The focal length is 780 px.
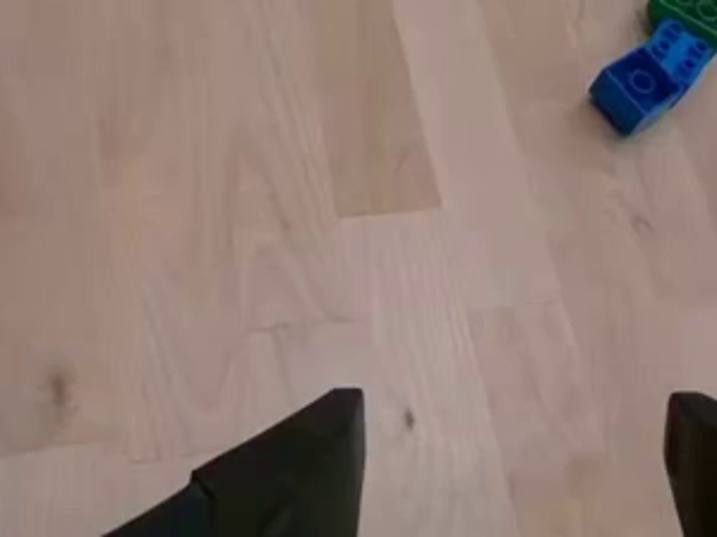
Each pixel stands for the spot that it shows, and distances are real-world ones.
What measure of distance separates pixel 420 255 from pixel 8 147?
0.173 m

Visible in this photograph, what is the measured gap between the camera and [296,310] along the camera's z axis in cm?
32.3

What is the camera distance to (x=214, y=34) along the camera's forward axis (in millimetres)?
368

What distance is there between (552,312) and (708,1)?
0.671 ft

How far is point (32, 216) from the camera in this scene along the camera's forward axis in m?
0.321

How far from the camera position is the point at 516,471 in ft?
1.017

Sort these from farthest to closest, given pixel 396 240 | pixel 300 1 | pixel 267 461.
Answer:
1. pixel 300 1
2. pixel 396 240
3. pixel 267 461

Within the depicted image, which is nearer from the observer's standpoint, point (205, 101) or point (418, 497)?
point (418, 497)

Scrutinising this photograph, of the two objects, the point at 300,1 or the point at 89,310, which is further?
the point at 300,1

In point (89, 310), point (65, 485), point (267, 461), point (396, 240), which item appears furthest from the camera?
point (396, 240)

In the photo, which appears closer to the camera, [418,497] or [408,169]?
[418,497]

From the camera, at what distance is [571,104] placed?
1.271 ft

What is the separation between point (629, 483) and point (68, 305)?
0.776ft

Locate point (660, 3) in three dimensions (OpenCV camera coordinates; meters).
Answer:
(0.160, -0.141, 0.398)

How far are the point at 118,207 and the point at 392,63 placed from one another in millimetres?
144

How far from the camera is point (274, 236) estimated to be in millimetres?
334

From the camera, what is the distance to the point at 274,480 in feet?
0.246

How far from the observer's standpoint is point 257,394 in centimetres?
30.7

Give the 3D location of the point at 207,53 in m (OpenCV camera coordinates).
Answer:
(-0.067, -0.097, 0.363)

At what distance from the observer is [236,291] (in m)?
0.322

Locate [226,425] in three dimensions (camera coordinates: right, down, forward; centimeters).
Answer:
(-4.9, 6.0, 30.1)

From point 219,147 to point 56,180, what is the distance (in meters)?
0.066

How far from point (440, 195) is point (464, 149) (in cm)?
2.8
